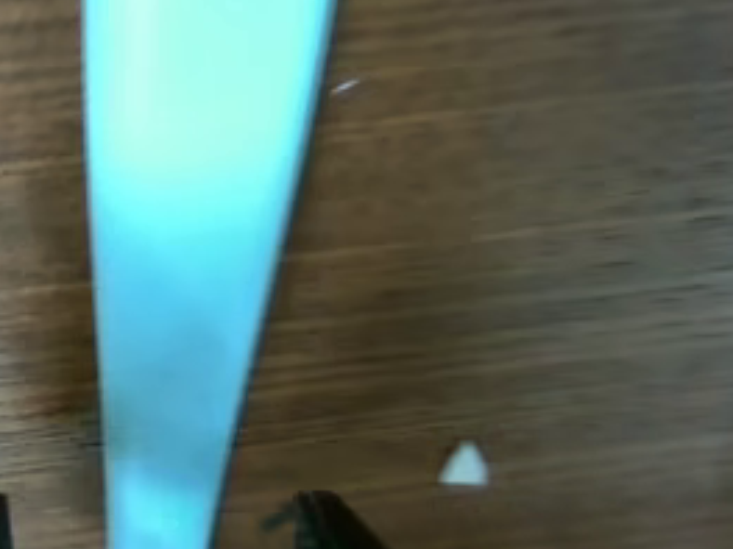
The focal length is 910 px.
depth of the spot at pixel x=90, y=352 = 106mm.
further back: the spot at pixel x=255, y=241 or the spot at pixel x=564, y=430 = The spot at pixel x=564, y=430.
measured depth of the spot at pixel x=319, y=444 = 120mm.
